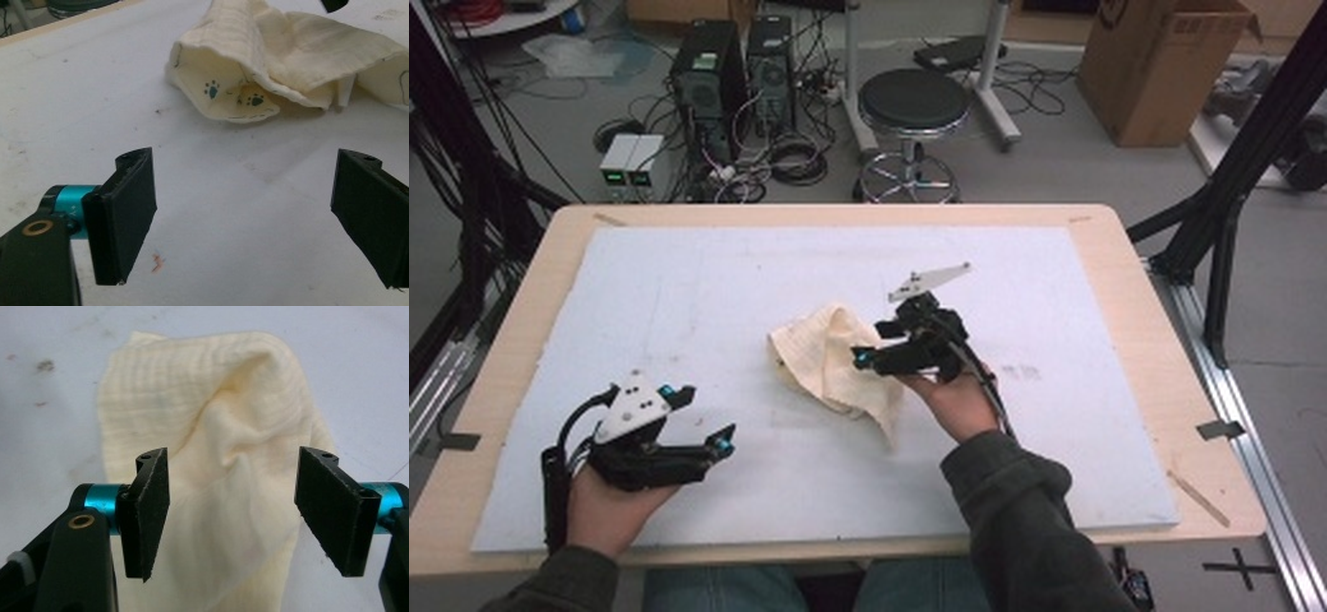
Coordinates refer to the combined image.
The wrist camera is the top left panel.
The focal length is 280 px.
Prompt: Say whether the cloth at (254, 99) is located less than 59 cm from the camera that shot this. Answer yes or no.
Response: yes

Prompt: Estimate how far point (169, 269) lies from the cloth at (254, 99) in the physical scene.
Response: 15.4 cm

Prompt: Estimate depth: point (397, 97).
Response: 23.5 cm

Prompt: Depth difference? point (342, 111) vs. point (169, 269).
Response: 8.3 cm

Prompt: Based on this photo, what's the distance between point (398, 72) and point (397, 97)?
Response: 2.5 cm

